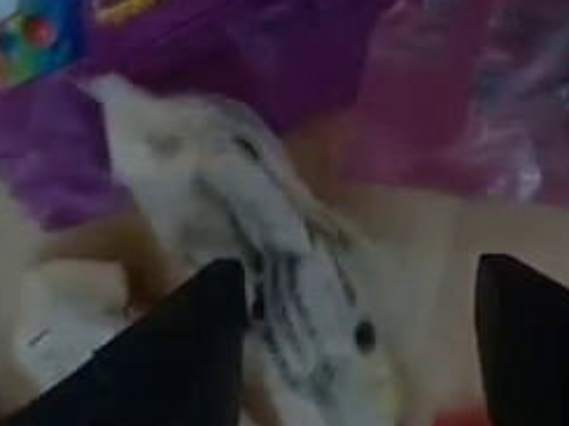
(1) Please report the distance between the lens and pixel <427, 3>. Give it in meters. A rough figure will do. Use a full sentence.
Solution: From the lens, pixel <427, 3> is about 0.10 m away.
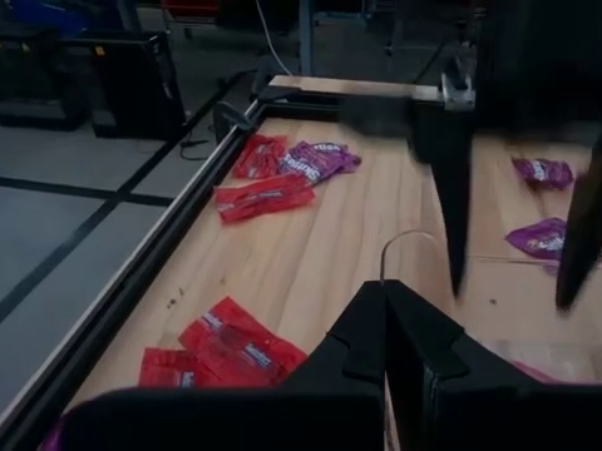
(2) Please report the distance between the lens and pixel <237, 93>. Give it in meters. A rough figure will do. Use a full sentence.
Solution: From the lens, pixel <237, 93> is about 2.86 m away.
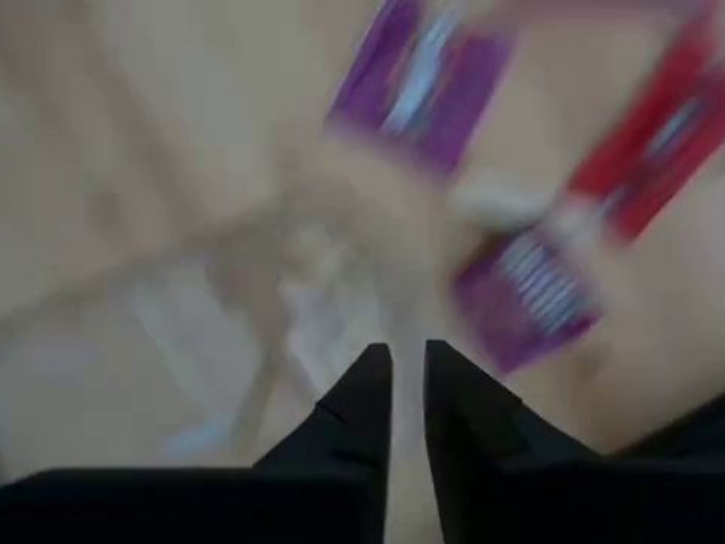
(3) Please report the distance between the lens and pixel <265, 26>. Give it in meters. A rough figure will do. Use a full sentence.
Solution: From the lens, pixel <265, 26> is about 0.25 m away.
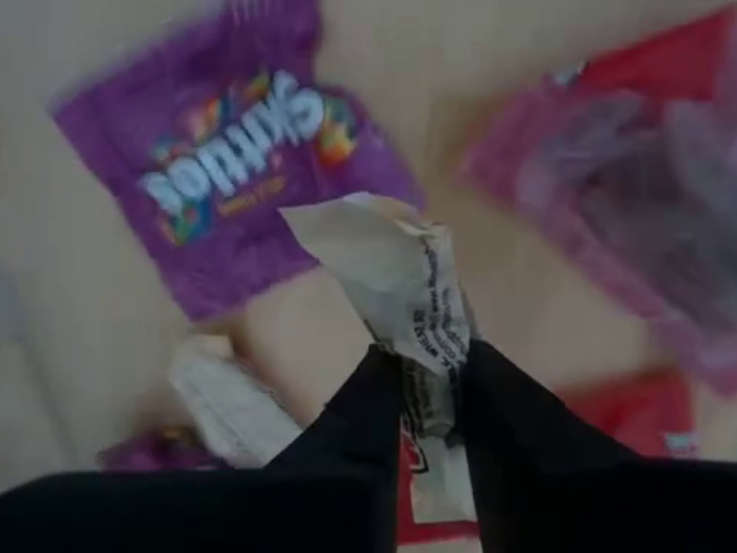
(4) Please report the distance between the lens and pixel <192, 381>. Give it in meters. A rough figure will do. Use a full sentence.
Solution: From the lens, pixel <192, 381> is about 0.16 m away.
